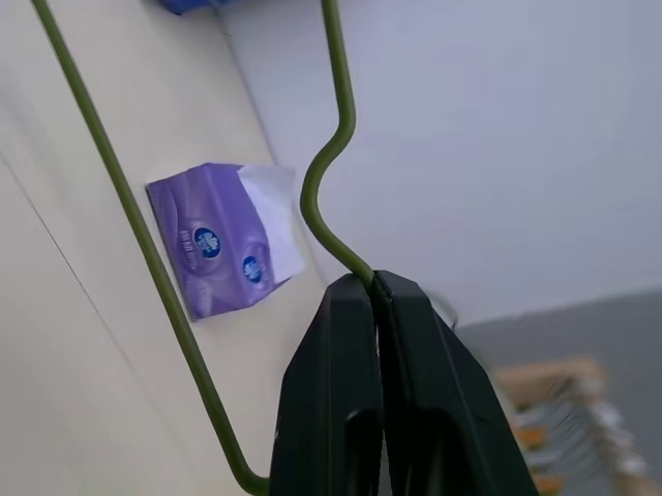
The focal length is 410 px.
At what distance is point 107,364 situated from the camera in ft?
0.815

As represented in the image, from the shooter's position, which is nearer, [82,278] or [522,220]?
[82,278]

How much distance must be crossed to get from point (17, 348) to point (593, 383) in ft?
1.424

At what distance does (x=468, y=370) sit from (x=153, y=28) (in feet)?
1.521

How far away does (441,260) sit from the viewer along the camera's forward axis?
0.647 m

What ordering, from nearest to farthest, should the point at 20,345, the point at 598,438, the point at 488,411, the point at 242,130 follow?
1. the point at 488,411
2. the point at 20,345
3. the point at 598,438
4. the point at 242,130

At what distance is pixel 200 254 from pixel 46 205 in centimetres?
11.5

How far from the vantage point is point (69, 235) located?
9.76 inches

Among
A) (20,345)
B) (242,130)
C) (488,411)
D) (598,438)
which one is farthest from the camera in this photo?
(242,130)

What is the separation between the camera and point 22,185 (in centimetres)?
22.6

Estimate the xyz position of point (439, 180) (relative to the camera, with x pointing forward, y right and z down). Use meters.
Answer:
(0.601, 0.165, -0.100)

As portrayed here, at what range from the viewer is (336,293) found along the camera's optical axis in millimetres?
82

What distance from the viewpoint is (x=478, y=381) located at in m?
0.063

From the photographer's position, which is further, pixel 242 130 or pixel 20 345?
pixel 242 130

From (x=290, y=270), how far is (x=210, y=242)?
3.34 inches

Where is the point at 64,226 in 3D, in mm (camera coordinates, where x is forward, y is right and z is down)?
(246, -162, -13)

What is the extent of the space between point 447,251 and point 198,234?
430 mm

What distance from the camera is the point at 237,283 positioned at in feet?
1.067

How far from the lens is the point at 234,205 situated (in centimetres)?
33.1

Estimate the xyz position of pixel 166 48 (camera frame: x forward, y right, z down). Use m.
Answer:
(0.420, -0.169, -0.210)

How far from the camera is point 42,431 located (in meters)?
0.201

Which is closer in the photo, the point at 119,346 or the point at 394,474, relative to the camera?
the point at 394,474

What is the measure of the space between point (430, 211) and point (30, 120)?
19.91 inches
